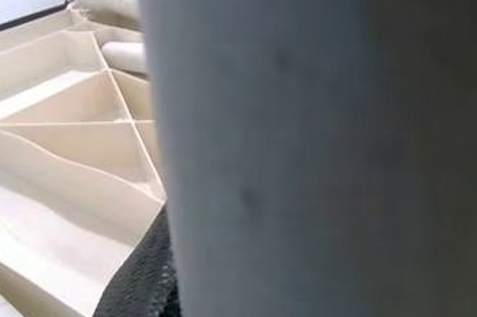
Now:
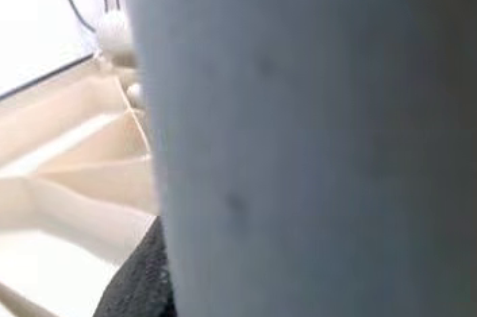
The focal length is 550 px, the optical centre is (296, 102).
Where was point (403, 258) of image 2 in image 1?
out of view
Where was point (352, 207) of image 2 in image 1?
out of view
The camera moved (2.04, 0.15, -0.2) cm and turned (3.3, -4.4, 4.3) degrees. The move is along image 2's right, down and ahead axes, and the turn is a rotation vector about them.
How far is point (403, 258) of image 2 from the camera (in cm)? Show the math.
Match in image 1: out of view, so can't triangulate
Depth ≈ 5.3 cm
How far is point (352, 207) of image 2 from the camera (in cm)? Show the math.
Match in image 1: out of view, so can't triangulate
Depth ≈ 5.2 cm
